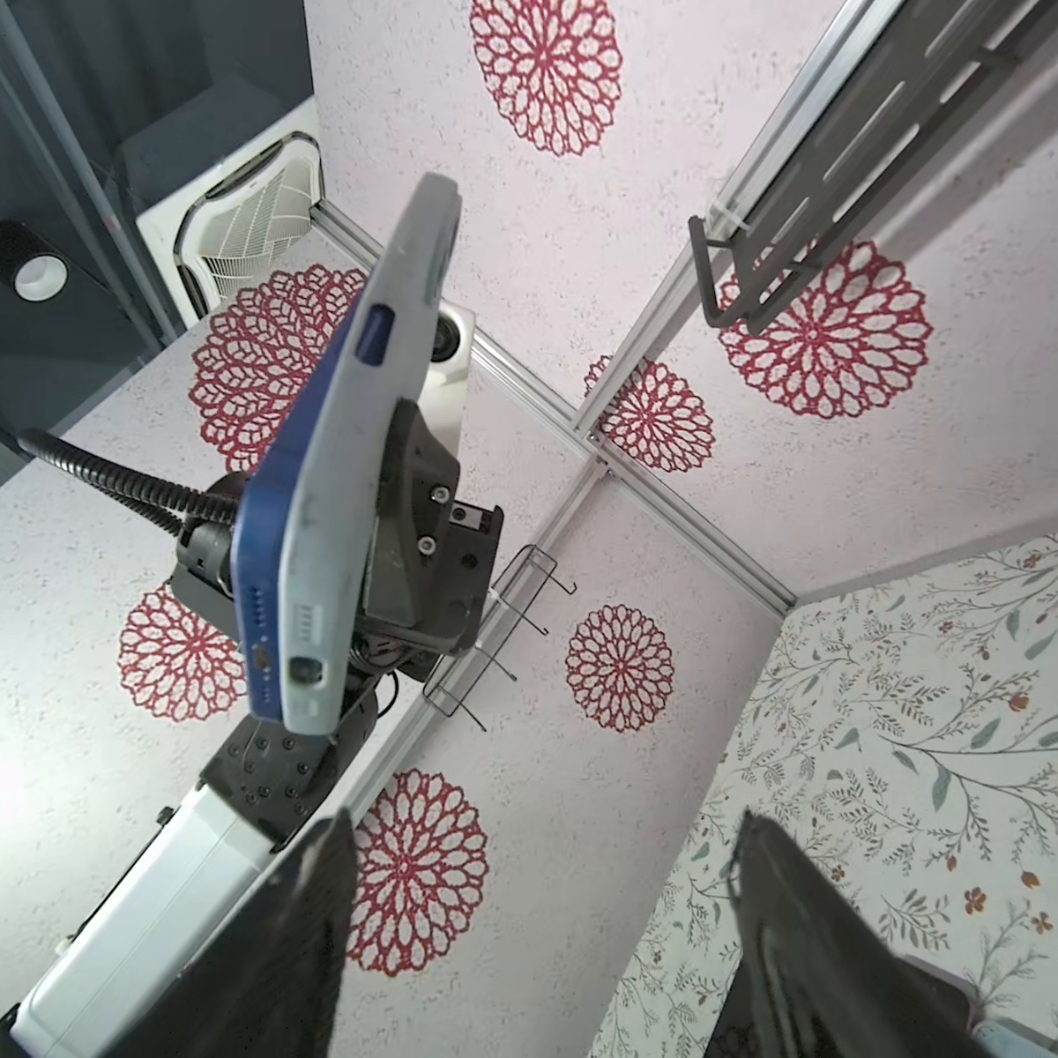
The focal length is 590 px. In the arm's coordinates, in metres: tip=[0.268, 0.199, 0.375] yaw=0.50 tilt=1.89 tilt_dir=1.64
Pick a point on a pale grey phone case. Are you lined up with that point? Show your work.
Pale grey phone case: pixel (344, 459)
Spot straight below the gripper: (541, 851)
Gap right in the picture: about 0.025 m (measured parallel to the ground, though from here the point appears left of the landing spot)
Gap up in the picture: about 0.006 m
Picture right, in the arm's axes = (cos(yaw), sin(yaw)) = (cos(0.50), sin(0.50)) = (0.878, 0.479)
Picture up, in the arm's axes = (-sin(yaw), cos(yaw)) = (-0.479, 0.878)
Move = gap right * picture right + gap up * picture up = 0.025 * (0.878, 0.479) + 0.006 * (-0.479, 0.878) = (0.019, 0.017) m
Target = tip + move = (0.268, 0.199) + (0.019, 0.017) = (0.287, 0.216) m
Length of the move = sqrt(0.019^2 + 0.017^2) = 0.025 m
Lined up (within 0.02 m)? 0.025 >= 0.02, so no
